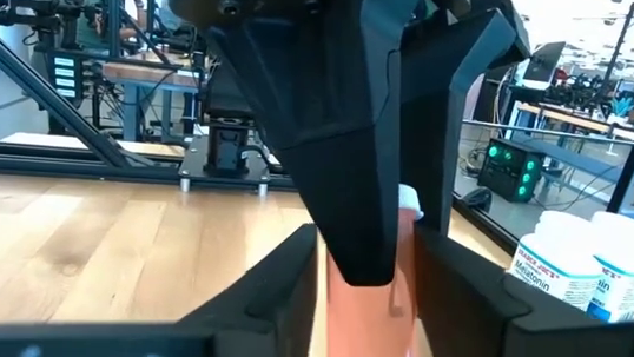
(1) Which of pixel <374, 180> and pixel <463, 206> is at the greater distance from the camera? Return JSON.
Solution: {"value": "pixel <463, 206>"}
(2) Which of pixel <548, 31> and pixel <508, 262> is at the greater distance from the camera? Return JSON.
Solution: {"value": "pixel <548, 31>"}
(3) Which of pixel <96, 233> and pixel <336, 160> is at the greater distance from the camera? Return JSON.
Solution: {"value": "pixel <96, 233>"}
